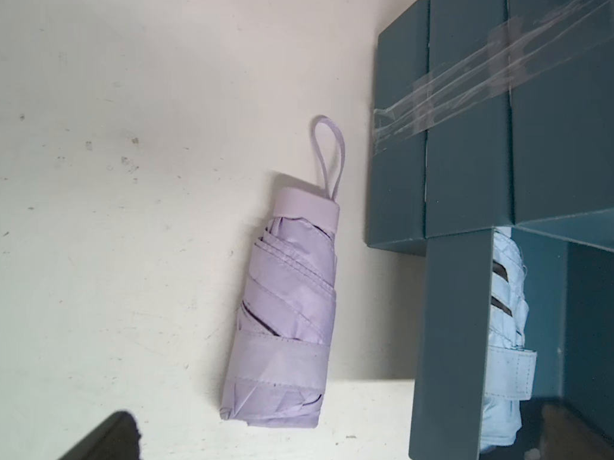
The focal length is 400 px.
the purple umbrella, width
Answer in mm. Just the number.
66
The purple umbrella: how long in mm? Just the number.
231
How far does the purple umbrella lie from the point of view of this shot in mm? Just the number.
279
